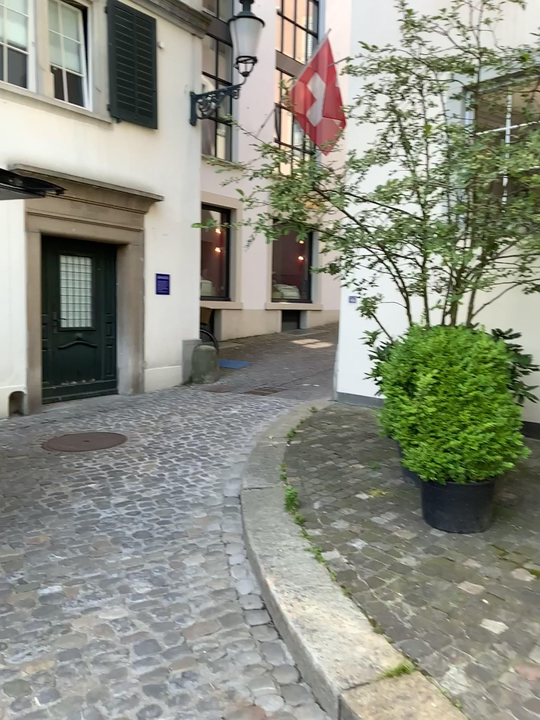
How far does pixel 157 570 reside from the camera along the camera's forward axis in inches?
116

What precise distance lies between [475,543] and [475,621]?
752 mm

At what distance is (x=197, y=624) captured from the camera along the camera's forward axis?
2.47 meters

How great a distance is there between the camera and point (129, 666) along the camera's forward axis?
2189 mm

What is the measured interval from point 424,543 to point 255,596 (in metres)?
0.90

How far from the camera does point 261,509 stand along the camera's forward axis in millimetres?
3566

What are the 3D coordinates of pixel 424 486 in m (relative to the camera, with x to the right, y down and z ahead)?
(0.86, 0.72, 3.34)

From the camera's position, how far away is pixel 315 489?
3830 millimetres

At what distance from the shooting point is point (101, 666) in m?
2.18

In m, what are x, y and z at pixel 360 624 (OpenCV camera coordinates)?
(0.34, 1.03, 2.31)

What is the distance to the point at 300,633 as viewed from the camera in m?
2.31

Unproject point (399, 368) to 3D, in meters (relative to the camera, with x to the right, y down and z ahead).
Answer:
(0.69, 0.06, 3.21)

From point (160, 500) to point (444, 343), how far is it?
2044 millimetres

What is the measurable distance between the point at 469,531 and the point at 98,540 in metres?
1.98

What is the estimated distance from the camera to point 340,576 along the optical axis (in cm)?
270

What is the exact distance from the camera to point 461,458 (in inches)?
120
